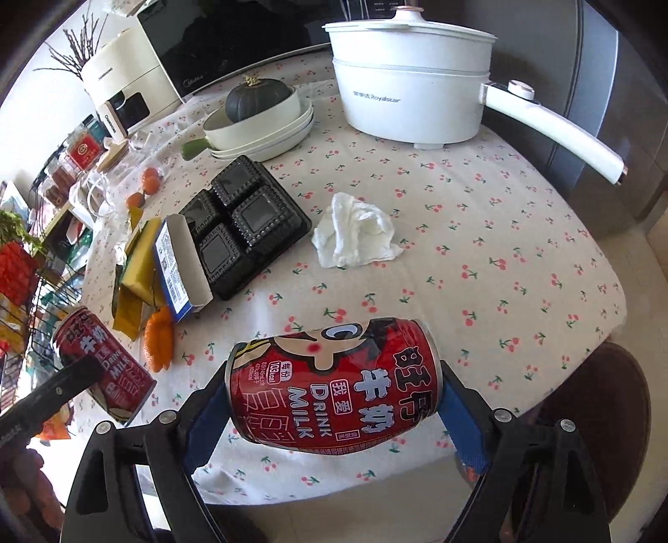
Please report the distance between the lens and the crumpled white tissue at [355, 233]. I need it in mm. about 210 mm
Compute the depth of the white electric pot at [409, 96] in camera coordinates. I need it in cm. about 22.1 cm
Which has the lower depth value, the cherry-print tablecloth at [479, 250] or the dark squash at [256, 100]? the cherry-print tablecloth
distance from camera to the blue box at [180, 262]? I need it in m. about 0.192 m
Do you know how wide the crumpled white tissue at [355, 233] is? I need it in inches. about 2.7 in
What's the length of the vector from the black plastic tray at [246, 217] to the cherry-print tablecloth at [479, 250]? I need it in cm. about 21.0 cm
